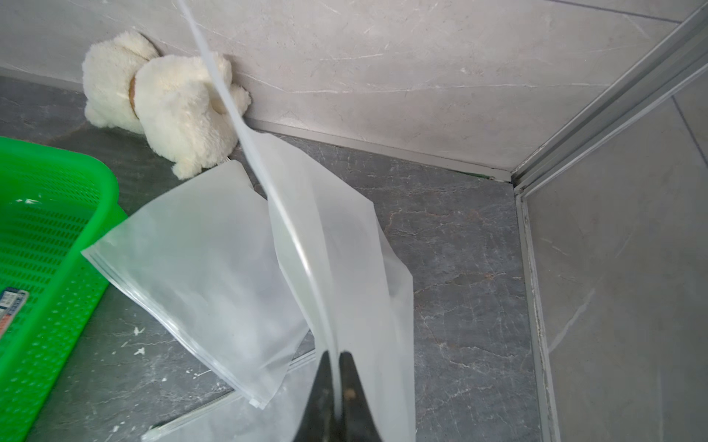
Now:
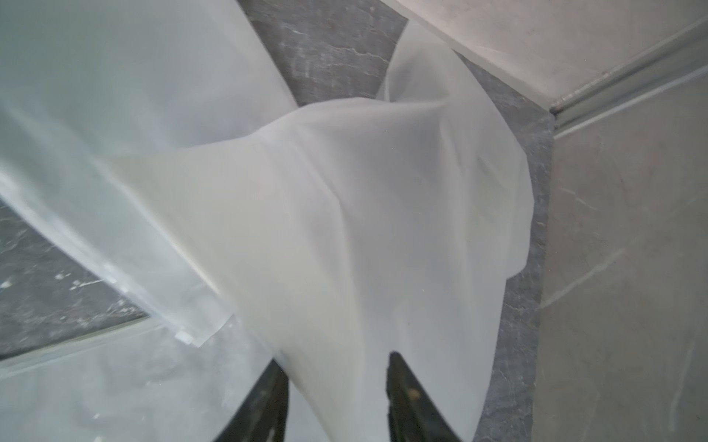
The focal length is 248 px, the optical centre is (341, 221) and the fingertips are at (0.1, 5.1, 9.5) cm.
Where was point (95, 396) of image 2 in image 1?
out of view
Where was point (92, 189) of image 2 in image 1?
[207, 322]
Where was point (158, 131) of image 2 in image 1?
[233, 283]
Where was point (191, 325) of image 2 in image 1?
[257, 394]
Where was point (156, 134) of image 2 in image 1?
[233, 284]
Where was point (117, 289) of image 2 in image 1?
[218, 375]
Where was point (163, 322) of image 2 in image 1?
[242, 393]
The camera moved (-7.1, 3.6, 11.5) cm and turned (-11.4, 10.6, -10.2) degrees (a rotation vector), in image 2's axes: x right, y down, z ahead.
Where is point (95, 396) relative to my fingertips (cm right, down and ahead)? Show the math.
Same point in image 1: out of view, so can't triangulate
Estimated depth ≈ 15.9 cm
Right of the camera ≈ -15.7 cm
Down from the camera ≈ 10.5 cm
From the fingertips = (right, down, depth) - fingertips = (-15.7, 10.5, 15.9) - (0.1, 5.1, 9.5) = (-15.8, 5.4, 6.4) cm
Would closing now pinch that exact spot? no
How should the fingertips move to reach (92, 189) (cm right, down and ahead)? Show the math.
Same point in image 1: (207, 322)
Lens distortion: small, but non-square pixels can throw off triangulation
Estimated depth ≈ 14.5 cm
Right of the camera ≈ -14.6 cm
Down from the camera ≈ -1.7 cm
From the fingertips = (right, down, depth) - fingertips = (-14.6, -1.7, 14.5) - (0.1, 5.1, 9.5) = (-14.7, -6.8, 5.0) cm
Would closing now pinch that exact spot? no
